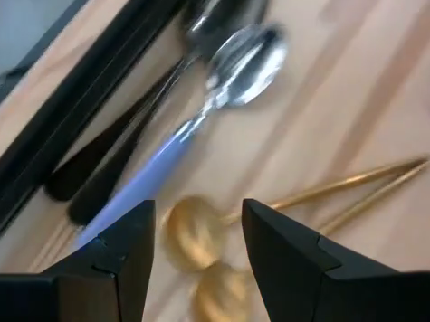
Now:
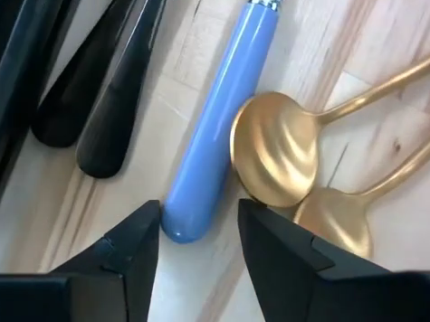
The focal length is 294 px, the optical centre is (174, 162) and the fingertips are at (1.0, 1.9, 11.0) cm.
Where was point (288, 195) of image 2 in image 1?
[196, 264]
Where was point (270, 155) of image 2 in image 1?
[188, 237]
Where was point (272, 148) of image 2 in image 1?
[191, 233]
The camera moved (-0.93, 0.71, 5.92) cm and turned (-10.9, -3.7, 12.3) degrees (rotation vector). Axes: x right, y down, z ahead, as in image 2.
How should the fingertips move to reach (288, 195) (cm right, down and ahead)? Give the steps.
Same point in image 1: (196, 264)
Lens distortion: small
Without the rotation = (196, 264) rotated by (10.9, 3.7, -12.3) degrees = (228, 197)
Shift in x = 228 - 288 = -60 px
Pixels from centre = 228 - 174 = 54 px
Depth = (focal length * move right - pixels from centre * move ahead) / shift = (294 * (-0.93) - 54 * 5.92) / (-60) = (-273.42 - 319.68) / (-60) = -593.1 / (-60) = 9.9 cm
Right of the camera = (x - centre x) * depth / focal length = (288 - 174) * 9.9 / 294 = 3.8 cm
Down from the camera = (y - centre y) * depth / focal length = (195 - 162) * 9.9 / 294 = 1.1 cm
Offset = (right, down, depth) - fingertips = (3.8, 1.1, 9.9) - (1.0, 1.9, 11.0) = (2.8, -0.8, -1.1) cm
Is that point where the fingertips would close? maybe
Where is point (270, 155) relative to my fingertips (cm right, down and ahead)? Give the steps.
Same point in image 1: (188, 237)
Lens distortion: small
Without the rotation = (188, 237) rotated by (10.9, 3.7, -12.3) degrees = (216, 174)
Shift in x = 216 - 270 = -54 px
Pixels from centre = 216 - 174 = 42 px
Depth = (focal length * move right - pixels from centre * move ahead) / shift = (294 * (-0.93) - 42 * 5.92) / (-54) = (-273.42 - 248.64) / (-54) = -522.06 / (-54) = 9.7 cm
Right of the camera = (x - centre x) * depth / focal length = (270 - 174) * 9.7 / 294 = 3.2 cm
Down from the camera = (y - centre y) * depth / focal length = (155 - 162) * 9.7 / 294 = -0.2 cm
Offset = (right, down, depth) - fingertips = (3.2, -0.2, 9.7) - (1.0, 1.9, 11.0) = (2.2, -2.1, -1.3) cm
Is that point where the fingertips would close? no
